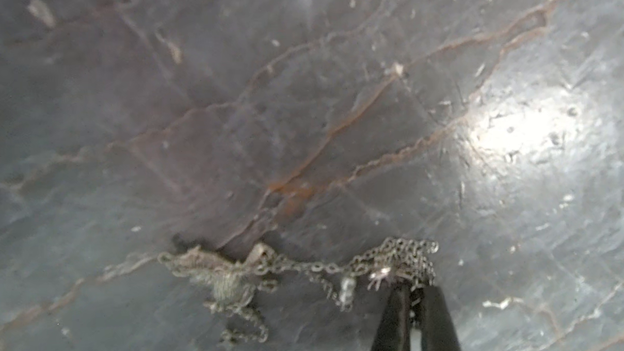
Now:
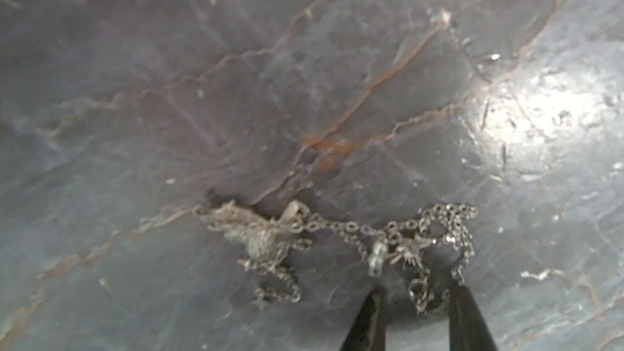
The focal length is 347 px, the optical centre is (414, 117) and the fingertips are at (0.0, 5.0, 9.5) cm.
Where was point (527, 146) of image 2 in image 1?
[481, 183]
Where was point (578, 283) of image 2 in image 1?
[538, 309]
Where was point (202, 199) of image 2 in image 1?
[168, 245]
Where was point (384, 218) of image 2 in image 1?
[348, 255]
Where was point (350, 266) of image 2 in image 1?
[316, 304]
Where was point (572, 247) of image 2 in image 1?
[529, 276]
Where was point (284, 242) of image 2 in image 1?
[250, 284]
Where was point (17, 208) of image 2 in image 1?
out of view
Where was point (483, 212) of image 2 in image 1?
[443, 247]
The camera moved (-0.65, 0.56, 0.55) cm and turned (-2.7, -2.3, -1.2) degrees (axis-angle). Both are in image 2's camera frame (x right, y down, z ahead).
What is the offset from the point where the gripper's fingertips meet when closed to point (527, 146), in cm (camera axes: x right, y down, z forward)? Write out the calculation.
In image 1: (481, 183)
Lens distortion: small
With the camera's turn undone = (481, 183) rotated by (2.7, 2.3, 1.2) degrees = (494, 168)
Disparity in x = 494 - 527 = -33 px
Pixels from centre = 494 - 414 = 80 px
Depth = (focal length · move right - pixels from centre · move ahead) / disparity = (347 · (-0.65) - 80 · 0.55) / (-33) = (-225.55 - 44) / (-33) = -269.55 / (-33) = 8.2 cm
Right of the camera = (x - centre x) · depth / focal length = (527 - 414) · 8.2 / 347 = 2.7 cm
Down from the camera = (y - centre y) · depth / focal length = (146 - 117) · 8.2 / 347 = 0.7 cm
From the fingertips = (right, down, depth) - fingertips = (2.7, 0.7, 8.2) - (0.0, 5.0, 9.5) = (2.7, -4.3, -1.3) cm
Between the fingers? no
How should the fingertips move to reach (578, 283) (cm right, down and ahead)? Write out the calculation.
In image 1: (538, 309)
Lens distortion: small
With the camera's turn undone = (538, 309) rotated by (2.7, 2.3, 1.2) degrees = (547, 293)
Disparity in x = 547 - 578 = -31 px
Pixels from centre = 547 - 414 = 133 px
Depth = (focal length · move right - pixels from centre · move ahead) / disparity = (347 · (-0.65) - 133 · 0.55) / (-31) = (-225.55 - 73.15) / (-31) = -298.7 / (-31) = 9.6 cm
Right of the camera ≈ 4.6 cm
Down from the camera ≈ 4.3 cm
From the fingertips = (right, down, depth) - fingertips = (4.6, 4.3, 9.6) - (0.0, 5.0, 9.5) = (4.6, -0.7, 0.1) cm
Between the fingers? maybe
